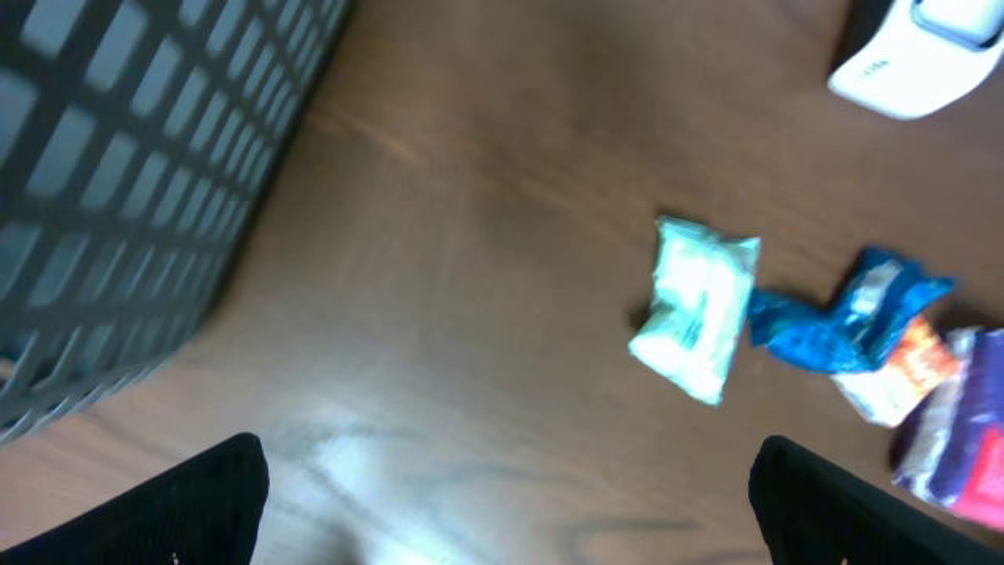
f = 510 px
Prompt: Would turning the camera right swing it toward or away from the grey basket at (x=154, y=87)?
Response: Away from

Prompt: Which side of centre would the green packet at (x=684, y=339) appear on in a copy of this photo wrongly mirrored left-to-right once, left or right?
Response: Left

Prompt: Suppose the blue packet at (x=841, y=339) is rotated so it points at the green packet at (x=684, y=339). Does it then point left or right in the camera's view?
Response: Left

